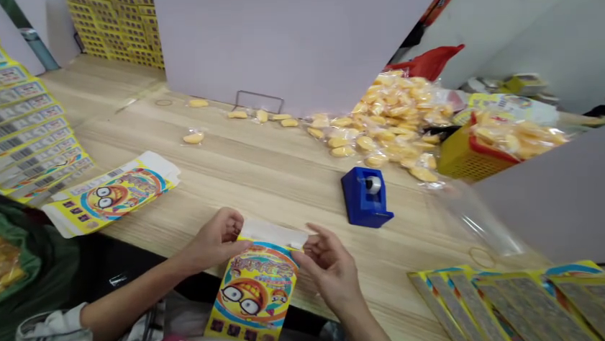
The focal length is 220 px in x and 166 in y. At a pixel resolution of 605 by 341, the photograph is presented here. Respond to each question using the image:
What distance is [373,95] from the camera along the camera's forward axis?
2.496ft

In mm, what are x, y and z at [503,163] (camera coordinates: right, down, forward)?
(421, -25, 633)

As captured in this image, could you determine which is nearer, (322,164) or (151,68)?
(322,164)

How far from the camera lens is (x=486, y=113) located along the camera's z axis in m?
0.68

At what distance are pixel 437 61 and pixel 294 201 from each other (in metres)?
1.18

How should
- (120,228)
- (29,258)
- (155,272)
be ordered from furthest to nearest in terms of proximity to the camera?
(29,258), (120,228), (155,272)

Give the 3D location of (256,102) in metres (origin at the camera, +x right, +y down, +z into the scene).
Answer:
(-0.138, -0.279, 0.668)

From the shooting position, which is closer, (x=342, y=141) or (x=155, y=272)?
(x=155, y=272)

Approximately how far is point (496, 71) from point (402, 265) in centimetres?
200.8

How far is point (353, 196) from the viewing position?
0.52 metres

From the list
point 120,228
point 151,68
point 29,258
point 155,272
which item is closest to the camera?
point 155,272

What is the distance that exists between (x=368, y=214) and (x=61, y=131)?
1.994ft

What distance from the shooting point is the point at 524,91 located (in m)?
1.94

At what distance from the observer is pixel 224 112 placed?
64.1 cm

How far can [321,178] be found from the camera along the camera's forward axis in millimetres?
570

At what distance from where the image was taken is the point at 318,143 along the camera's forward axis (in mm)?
658

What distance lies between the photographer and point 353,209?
0.51 meters

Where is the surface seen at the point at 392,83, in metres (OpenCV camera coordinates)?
(0.278, -0.374, 0.809)

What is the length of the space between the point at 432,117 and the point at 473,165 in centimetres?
27.2

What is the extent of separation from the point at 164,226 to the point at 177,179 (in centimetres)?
13.0

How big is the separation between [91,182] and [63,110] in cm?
18.9

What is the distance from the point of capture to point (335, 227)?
495 mm

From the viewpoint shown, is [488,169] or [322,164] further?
[488,169]
